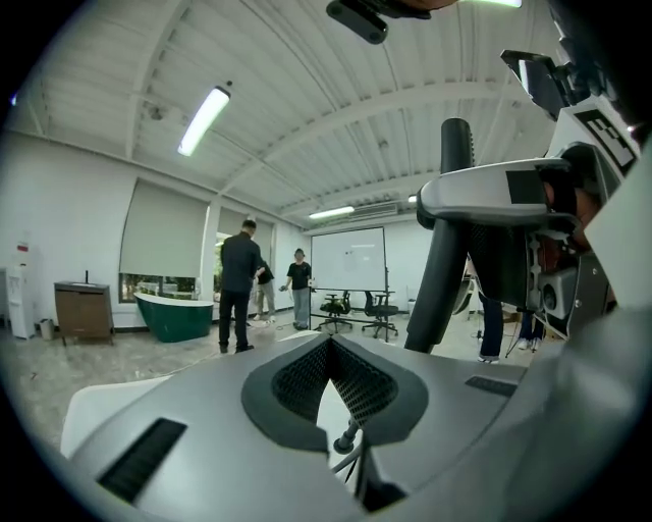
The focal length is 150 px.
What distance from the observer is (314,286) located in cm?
243.6

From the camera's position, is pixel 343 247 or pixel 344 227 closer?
pixel 343 247

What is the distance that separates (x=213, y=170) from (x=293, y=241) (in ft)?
9.588

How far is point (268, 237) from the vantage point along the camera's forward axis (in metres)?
4.042

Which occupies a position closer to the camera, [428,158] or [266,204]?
[428,158]

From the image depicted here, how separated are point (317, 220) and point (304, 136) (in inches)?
123.44

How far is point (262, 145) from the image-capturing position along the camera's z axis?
1857mm

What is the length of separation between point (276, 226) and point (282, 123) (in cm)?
288.7

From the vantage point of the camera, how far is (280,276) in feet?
13.807

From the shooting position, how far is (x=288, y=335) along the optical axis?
2.432m

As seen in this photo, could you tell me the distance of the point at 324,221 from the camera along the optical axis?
4696mm

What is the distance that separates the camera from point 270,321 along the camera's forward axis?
3.018 m

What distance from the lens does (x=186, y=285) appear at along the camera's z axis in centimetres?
244.7

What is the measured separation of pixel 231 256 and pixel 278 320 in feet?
7.085

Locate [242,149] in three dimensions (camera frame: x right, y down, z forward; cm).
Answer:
(-115.9, -149.9, 166.9)

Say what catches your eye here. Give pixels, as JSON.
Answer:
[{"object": "hose fitting", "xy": [345, 442]}]

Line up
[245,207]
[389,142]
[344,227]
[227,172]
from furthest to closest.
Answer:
[344,227], [245,207], [227,172], [389,142]

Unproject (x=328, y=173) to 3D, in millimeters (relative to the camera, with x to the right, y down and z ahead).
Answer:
(3, -1604, 2658)
